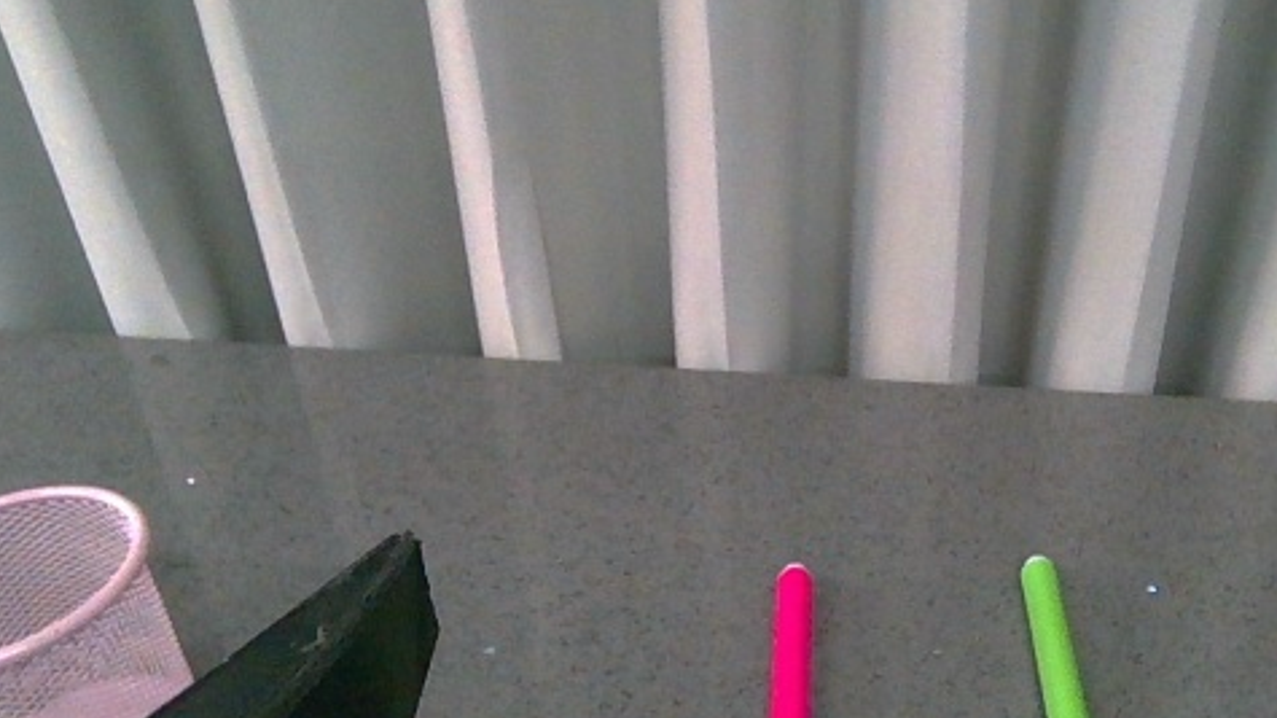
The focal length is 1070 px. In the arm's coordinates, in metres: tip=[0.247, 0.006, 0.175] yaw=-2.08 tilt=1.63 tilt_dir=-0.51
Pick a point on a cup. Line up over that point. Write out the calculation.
Cup: at (36, 644)
Going straight down, the gripper lands: below the image
Gap right in the image ≈ -0.231 m
Gap up in the image ≈ 0.159 m
Image right, in the arm's axes = (cos(yaw), sin(yaw)) = (cos(-2.08), sin(-2.08)) = (-0.487, -0.873)
Image up, in the arm's axes = (-sin(yaw), cos(yaw)) = (0.873, -0.487)
Move = gap right × image right + gap up × image up = -0.231 × (-0.487, -0.873) + 0.159 × (0.873, -0.487) = (0.251, 0.124) m
New position = tip + move = (0.247, 0.006) + (0.251, 0.124) = (0.498, 0.130) m
Length of the move = √(0.251² + 0.124²) = 0.280 m
Already lined up (within 0.02 m)? 0.280 ≥ 0.02, so no
